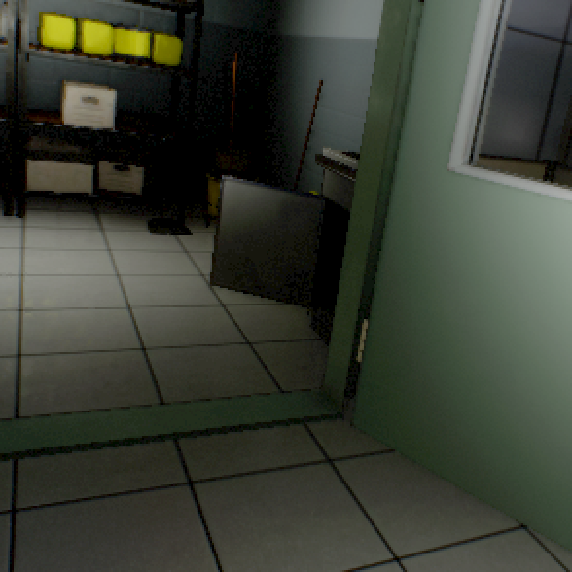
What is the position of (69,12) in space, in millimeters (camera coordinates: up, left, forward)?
(2172, 1669, 5059)

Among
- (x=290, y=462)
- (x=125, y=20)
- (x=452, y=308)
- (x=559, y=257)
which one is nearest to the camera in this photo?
(x=559, y=257)

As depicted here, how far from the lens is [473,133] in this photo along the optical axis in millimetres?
1947

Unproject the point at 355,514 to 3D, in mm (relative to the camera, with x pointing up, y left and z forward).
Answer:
(-734, -238, 2054)

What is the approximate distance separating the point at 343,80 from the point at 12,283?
244cm

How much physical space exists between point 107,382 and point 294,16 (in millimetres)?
3688

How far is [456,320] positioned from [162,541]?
1.12 m

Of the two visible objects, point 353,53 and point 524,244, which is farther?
point 353,53

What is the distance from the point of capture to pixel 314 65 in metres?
4.76

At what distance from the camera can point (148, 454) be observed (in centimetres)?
227

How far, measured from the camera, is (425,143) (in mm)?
2052

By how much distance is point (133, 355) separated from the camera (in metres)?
2.95

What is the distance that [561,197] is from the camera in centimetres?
174

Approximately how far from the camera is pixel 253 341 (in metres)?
3.22

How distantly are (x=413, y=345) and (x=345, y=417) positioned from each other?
525 millimetres

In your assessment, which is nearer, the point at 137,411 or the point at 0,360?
the point at 137,411

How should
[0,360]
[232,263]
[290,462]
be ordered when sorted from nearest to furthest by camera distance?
[290,462]
[0,360]
[232,263]

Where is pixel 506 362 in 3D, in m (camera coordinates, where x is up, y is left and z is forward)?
(-0.25, -0.73, 1.97)

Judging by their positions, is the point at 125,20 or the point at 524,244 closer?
the point at 524,244

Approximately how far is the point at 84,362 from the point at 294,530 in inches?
51.3

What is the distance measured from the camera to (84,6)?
5.07 m

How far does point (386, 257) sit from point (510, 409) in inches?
26.8

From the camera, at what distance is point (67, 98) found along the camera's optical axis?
4548 mm
